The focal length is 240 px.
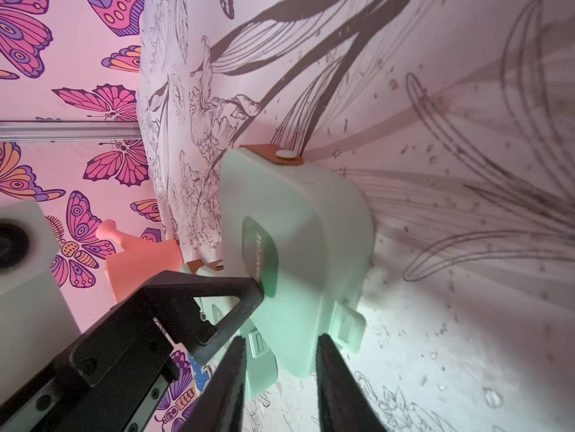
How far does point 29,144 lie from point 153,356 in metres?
0.682

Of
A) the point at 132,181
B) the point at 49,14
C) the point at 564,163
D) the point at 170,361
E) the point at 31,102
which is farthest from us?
the point at 132,181

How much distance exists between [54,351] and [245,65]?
7.74 inches

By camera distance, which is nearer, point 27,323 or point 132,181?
point 27,323

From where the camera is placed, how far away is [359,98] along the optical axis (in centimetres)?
10.2

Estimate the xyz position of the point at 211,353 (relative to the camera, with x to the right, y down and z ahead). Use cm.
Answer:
(-5.3, 8.8, 16.8)

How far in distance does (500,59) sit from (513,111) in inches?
0.54

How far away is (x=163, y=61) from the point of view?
1.080 feet

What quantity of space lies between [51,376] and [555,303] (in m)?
0.200

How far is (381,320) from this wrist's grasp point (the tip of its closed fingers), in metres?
0.050

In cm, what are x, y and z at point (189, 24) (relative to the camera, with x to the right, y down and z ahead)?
(-9.7, -17.6, 23.2)

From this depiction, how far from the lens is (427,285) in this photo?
0.095 meters

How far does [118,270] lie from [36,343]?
34.2cm

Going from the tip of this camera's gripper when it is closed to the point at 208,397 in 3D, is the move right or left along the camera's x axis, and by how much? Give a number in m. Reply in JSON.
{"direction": "left", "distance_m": 0.020}

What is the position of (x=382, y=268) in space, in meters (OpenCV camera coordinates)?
(0.042, 0.022, 0.110)

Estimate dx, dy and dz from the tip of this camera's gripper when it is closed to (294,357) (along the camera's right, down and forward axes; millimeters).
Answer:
(6, 22, 37)

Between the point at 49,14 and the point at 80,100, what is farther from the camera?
the point at 80,100

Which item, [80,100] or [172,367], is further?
[80,100]

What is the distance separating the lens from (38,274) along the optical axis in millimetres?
118

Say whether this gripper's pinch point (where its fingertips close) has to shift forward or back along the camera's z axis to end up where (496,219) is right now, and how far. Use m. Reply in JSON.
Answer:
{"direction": "back", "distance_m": 0.022}

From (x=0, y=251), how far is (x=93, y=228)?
0.598 m

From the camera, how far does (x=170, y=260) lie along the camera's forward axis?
1.508ft

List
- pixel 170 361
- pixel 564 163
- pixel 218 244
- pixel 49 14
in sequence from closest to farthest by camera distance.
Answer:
1. pixel 564 163
2. pixel 170 361
3. pixel 218 244
4. pixel 49 14

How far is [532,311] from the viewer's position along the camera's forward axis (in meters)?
0.072

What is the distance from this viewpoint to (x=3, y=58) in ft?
1.228

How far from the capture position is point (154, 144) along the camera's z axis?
1.593 ft

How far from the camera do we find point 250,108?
0.172 metres
